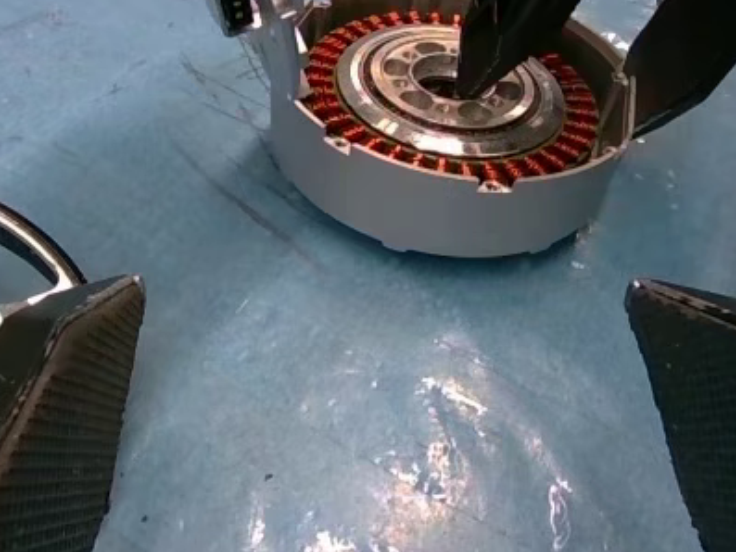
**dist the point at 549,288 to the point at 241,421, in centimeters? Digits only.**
8

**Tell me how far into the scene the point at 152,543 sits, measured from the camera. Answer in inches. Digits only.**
5

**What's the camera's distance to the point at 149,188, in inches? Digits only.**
7

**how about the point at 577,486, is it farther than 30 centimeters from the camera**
no

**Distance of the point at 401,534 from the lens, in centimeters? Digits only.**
14

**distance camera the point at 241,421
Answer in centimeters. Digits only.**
14

